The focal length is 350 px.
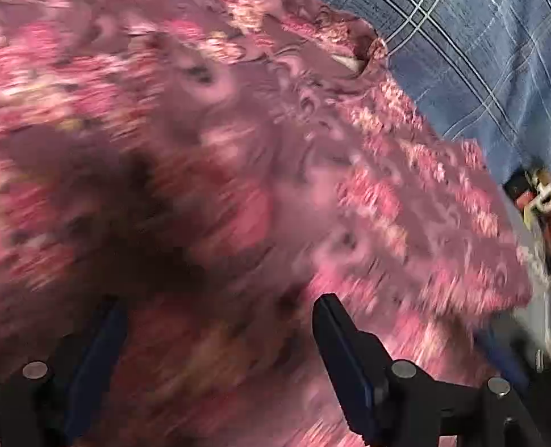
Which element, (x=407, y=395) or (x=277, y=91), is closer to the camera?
(x=407, y=395)

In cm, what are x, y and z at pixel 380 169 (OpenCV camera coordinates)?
(6.8, -3.3, 21.5)

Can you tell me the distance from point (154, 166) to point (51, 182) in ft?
0.135

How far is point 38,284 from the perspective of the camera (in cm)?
9.0

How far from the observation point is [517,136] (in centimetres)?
37.5

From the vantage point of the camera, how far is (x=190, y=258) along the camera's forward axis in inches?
4.98

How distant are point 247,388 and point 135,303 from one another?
0.170 feet

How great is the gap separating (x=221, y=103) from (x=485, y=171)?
13.48 inches

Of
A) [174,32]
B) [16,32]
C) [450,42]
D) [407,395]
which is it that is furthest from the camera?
[450,42]

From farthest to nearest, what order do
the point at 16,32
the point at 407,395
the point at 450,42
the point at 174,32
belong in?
1. the point at 450,42
2. the point at 174,32
3. the point at 16,32
4. the point at 407,395

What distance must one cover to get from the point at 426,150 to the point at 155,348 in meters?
0.262

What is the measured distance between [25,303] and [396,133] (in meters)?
0.255

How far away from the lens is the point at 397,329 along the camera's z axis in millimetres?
163

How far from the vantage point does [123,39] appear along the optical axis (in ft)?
0.469

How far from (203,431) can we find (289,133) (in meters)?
0.145

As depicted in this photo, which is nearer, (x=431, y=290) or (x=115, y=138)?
(x=115, y=138)

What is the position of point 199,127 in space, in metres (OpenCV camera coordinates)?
(-0.033, -0.042, 0.148)

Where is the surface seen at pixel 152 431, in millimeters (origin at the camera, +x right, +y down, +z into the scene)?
(-38, 70, 96)

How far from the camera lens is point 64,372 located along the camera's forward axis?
63 mm

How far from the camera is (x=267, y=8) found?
0.207m

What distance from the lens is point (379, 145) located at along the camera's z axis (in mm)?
227

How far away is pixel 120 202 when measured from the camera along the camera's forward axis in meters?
0.117
